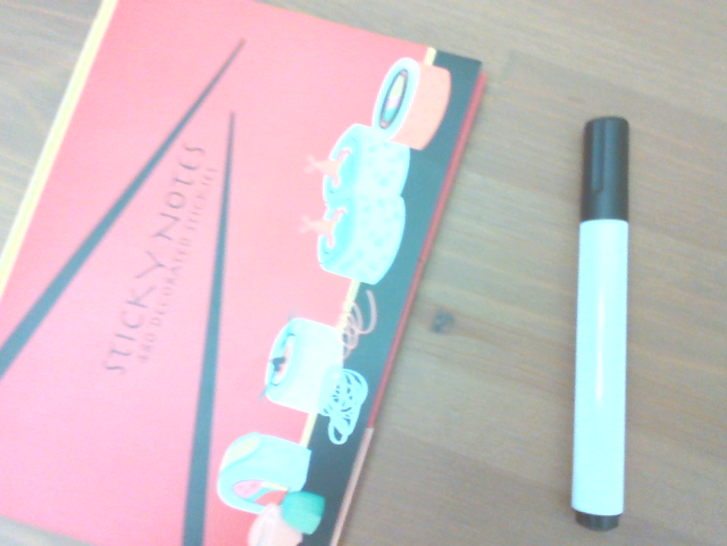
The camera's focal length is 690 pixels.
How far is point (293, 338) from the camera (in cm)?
22.0
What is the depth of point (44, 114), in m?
0.235
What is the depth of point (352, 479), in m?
0.217
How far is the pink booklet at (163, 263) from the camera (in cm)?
22.4
